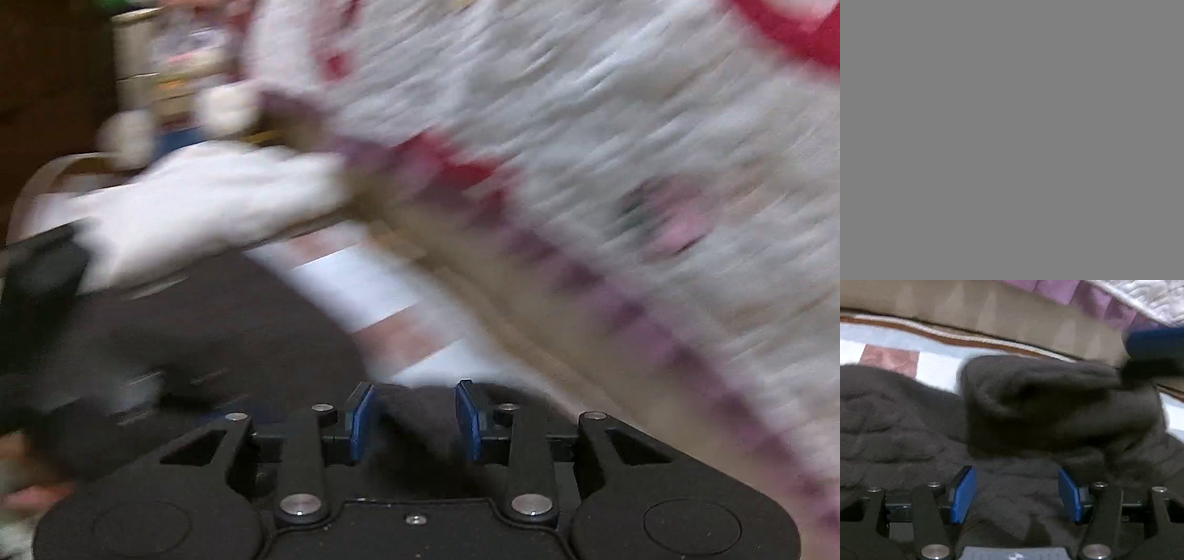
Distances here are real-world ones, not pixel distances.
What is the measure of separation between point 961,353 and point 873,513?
0.994 feet

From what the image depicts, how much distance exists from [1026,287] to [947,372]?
0.486 ft

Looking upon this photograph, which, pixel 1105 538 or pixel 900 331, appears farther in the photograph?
pixel 900 331

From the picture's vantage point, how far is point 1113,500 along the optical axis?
0.285ft

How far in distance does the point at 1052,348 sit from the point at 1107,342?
87 mm

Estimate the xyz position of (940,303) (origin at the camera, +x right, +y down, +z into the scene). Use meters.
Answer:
(-0.096, -0.154, 0.334)

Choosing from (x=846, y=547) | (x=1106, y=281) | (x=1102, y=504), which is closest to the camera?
(x=846, y=547)

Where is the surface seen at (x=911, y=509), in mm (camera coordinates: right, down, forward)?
(-33, 30, 83)

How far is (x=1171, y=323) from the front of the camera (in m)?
0.361

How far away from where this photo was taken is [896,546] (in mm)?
60

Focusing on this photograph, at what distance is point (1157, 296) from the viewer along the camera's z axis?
331mm

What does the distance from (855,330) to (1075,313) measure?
0.301 m

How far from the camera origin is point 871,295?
1.015 feet

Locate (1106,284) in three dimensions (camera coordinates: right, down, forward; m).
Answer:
(0.127, -0.182, 0.320)

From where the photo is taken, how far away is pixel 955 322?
35.9cm

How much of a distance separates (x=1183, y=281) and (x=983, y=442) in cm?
36.6

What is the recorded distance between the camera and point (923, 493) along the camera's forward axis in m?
0.096

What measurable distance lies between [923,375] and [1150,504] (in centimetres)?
27.4

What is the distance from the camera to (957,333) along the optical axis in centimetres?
36.9

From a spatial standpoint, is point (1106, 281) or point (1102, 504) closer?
point (1102, 504)

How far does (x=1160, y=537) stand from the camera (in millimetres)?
61

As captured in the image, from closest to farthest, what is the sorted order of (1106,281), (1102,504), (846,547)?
(846,547)
(1102,504)
(1106,281)

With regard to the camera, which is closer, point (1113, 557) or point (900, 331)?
point (1113, 557)
